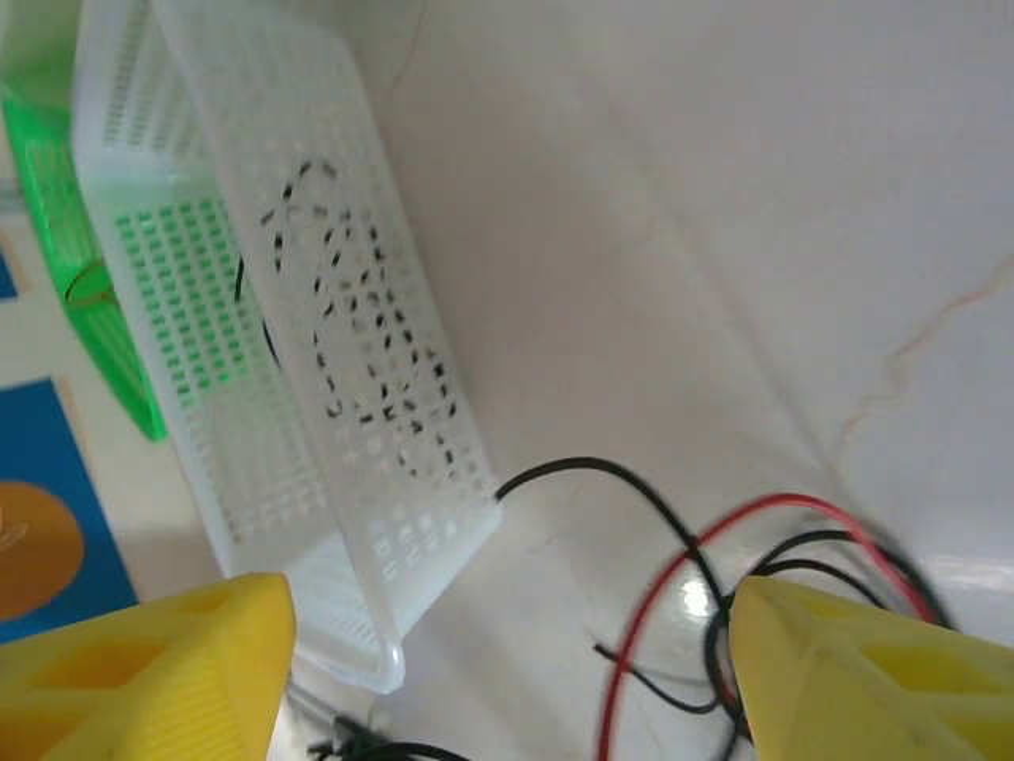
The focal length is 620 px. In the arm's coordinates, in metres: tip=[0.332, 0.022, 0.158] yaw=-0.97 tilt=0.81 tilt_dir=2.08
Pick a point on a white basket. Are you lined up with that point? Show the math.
White basket: pixel (227, 141)
Going straight down, the gripper lands at: (860, 362)
Error right in the image ≈ -0.203 m
Error up in the image ≈ 0.061 m
Image right, in the arm's axes = (cos(yaw), sin(yaw)) = (cos(-0.97), sin(-0.97)) = (0.565, -0.825)
Image up, in the arm's axes = (-sin(yaw), cos(yaw)) = (0.825, 0.565)
Move = error right × image right + error up × image up = -0.203 × (0.565, -0.825) + 0.061 × (0.825, 0.565) = (-0.064, 0.202) m
Goal = tip + move = (0.332, 0.022) + (-0.064, 0.202) = (0.268, 0.224) m
Distance to move = √((-0.064)² + 0.202²) = 0.212 m
Lined up (within 0.02 m)? 0.212 ≥ 0.02, so no
